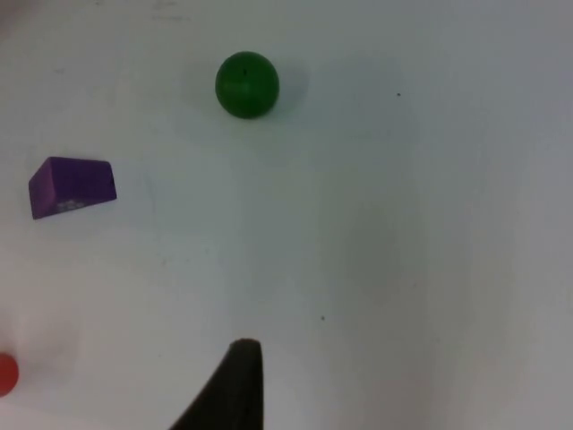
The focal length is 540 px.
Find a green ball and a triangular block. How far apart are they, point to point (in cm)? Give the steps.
Green ball: pixel (246, 85), depth ≈ 35.9 cm
Triangular block: pixel (72, 185), depth ≈ 36.1 cm
Offset in the image plane ≈ 13.2 cm
Depth offset = 36.1 - 35.9 = 0.2 cm
Straight-line distance = √(offset in the image plane² + depth offset²) = √(13.2² + 0.2²) = 13.2 cm
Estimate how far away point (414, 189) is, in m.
0.373
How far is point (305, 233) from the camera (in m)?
0.369
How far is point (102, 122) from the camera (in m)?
0.397
